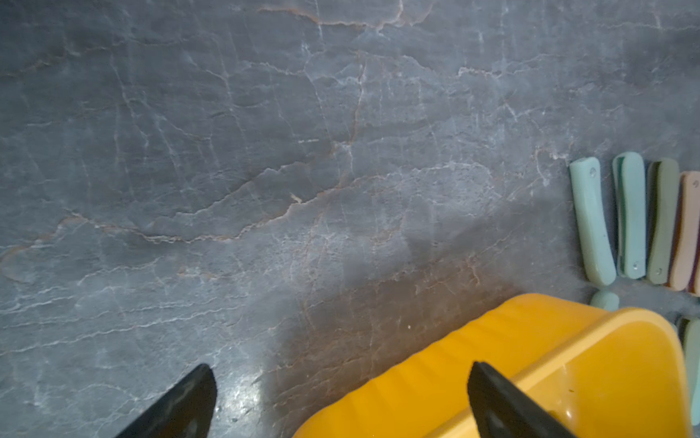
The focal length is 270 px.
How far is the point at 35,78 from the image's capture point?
11.2 centimetres

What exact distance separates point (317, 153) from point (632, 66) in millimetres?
262

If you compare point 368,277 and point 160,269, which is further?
point 368,277

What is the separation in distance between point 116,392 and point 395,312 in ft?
0.505

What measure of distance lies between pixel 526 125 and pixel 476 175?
0.052 metres

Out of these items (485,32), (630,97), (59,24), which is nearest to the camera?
(59,24)

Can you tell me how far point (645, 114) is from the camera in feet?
0.746

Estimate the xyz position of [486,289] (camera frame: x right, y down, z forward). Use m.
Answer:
(0.095, 0.046, 0.191)

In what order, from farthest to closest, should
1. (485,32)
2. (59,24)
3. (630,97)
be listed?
1. (630,97)
2. (485,32)
3. (59,24)

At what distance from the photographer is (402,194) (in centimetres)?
16.8

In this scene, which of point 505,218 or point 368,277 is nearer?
point 368,277

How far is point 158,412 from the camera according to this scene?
0.223ft

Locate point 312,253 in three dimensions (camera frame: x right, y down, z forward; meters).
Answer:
(-0.022, 0.019, 0.154)

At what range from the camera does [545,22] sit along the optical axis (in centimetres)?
19.3

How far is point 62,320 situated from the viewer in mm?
120

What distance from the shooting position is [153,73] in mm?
125

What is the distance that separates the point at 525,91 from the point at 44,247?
0.938ft

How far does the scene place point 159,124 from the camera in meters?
0.127

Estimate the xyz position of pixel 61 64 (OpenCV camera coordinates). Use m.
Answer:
(-0.127, -0.064, 0.114)

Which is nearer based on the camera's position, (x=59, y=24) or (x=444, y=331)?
(x=59, y=24)

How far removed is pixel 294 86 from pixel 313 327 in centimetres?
12.7

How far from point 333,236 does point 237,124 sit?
3.00 inches

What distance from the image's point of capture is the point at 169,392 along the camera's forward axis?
76mm
